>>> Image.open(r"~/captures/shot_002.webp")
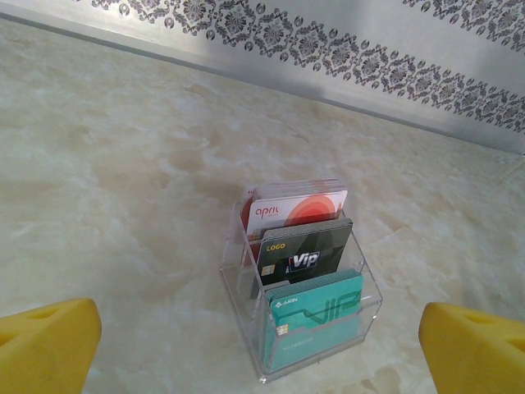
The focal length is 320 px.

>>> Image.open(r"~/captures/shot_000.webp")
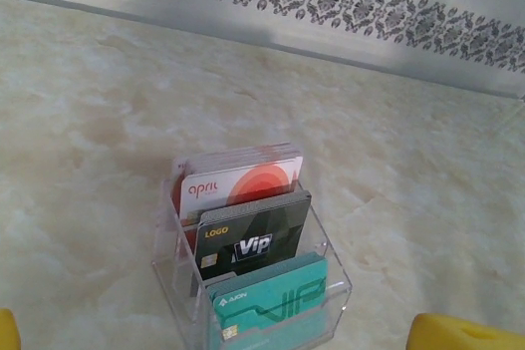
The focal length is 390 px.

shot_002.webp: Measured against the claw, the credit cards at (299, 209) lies right.
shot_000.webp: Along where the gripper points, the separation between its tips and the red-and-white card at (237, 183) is 15.2 cm.
